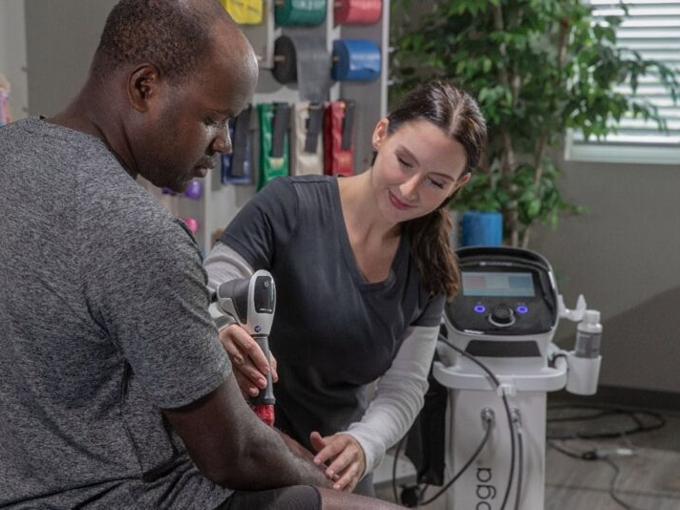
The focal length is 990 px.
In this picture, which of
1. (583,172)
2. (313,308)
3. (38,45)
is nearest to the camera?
(313,308)

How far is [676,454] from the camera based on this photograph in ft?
11.7

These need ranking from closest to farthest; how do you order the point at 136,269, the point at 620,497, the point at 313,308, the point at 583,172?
the point at 136,269 < the point at 313,308 < the point at 620,497 < the point at 583,172

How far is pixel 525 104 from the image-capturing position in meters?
3.70

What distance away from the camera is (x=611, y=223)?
13.3ft

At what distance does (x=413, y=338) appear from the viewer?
1.81 m

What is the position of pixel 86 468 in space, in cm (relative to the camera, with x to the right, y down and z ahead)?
(-25, 21, 97)

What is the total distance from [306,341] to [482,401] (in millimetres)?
722

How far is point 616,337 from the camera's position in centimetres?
408

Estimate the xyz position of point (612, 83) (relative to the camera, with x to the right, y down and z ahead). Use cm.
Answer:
(106, -66, 386)

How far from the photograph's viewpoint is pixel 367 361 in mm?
1728

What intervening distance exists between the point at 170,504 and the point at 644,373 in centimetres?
336

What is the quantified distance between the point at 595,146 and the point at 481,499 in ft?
7.18

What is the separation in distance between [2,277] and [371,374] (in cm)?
94

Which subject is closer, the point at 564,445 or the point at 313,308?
the point at 313,308

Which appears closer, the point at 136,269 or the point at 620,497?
the point at 136,269

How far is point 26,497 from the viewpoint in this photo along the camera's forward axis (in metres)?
0.97

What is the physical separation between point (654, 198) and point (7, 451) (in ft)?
11.2

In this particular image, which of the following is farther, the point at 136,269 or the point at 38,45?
the point at 38,45

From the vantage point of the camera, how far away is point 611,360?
4086mm

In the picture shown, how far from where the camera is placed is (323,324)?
1.68 metres

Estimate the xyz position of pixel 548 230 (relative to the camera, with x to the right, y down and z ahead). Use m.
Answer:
(0.87, -0.10, 4.14)

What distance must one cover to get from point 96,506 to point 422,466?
1532mm
